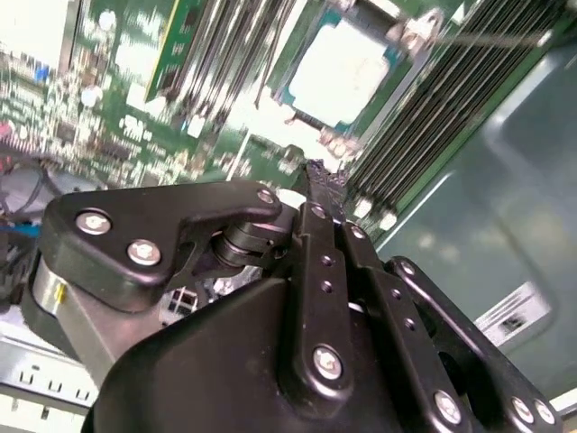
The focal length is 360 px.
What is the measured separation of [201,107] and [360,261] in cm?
14.5

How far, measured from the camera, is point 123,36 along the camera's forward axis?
192 mm

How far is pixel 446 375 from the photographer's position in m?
0.073

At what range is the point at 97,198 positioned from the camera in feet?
0.254

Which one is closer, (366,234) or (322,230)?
(322,230)

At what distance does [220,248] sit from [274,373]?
5.3 centimetres

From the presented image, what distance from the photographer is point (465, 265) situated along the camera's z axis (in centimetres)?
18.2

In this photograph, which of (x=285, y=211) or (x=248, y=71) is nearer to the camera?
(x=285, y=211)

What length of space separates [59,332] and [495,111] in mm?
233

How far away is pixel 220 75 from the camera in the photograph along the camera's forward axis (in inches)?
7.86

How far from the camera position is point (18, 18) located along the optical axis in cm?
18.1

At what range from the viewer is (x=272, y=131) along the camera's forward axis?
22.0 cm

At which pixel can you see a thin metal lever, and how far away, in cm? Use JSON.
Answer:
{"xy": [489, 41], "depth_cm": 18.6}

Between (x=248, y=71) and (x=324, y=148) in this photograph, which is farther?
(x=324, y=148)

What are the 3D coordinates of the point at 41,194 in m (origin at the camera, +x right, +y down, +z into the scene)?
(-0.171, -0.014, 0.247)

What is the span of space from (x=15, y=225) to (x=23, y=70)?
10.5cm

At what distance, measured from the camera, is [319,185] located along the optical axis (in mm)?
149

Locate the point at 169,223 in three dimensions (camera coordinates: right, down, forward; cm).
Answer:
(-2.7, 0.2, 8.2)
